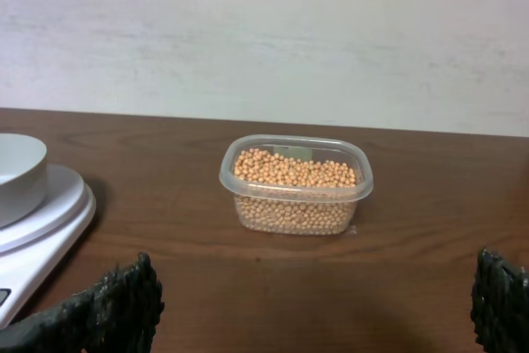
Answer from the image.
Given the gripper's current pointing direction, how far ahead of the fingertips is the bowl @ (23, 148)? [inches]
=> 7.9 in.
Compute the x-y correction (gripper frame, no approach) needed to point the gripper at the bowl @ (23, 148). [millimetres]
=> Left: 267 mm and down: 28 mm.
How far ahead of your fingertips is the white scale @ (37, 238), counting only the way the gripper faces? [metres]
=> 0.155 m.
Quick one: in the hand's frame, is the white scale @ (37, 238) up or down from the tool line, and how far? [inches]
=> Down: 3.7 in.
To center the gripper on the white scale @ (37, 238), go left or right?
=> Left.
